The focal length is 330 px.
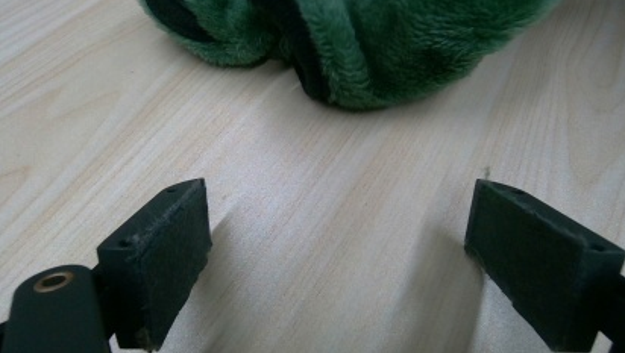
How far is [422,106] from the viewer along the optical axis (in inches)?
5.07

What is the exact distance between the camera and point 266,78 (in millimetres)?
136

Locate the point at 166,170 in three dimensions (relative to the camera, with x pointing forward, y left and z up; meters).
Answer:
(0.115, 0.051, 0.002)

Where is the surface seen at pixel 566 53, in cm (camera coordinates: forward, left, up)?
(14.3, -11.1, 5.3)

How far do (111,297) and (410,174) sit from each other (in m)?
0.093

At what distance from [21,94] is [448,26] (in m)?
0.161

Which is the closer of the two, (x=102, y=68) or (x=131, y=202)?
(x=131, y=202)

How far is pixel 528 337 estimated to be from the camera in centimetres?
9.1

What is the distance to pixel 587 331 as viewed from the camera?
0.062m

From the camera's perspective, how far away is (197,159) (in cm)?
11.7

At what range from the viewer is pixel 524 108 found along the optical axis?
0.422 feet

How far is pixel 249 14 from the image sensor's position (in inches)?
4.67

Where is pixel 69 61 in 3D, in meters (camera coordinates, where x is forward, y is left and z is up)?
(0.140, 0.105, 0.050)

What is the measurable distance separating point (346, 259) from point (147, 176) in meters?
0.074

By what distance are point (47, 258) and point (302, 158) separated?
3.40 inches

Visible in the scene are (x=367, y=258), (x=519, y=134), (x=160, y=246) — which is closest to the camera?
(x=160, y=246)

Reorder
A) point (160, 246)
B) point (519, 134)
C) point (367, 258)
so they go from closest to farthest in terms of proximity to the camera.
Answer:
point (160, 246) < point (367, 258) < point (519, 134)

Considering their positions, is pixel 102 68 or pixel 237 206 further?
pixel 102 68

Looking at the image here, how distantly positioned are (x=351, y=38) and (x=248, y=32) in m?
0.042

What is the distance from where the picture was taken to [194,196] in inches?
3.16

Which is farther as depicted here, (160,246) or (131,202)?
(131,202)

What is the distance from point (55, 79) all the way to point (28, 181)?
1.89 inches

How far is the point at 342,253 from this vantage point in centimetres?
10.2
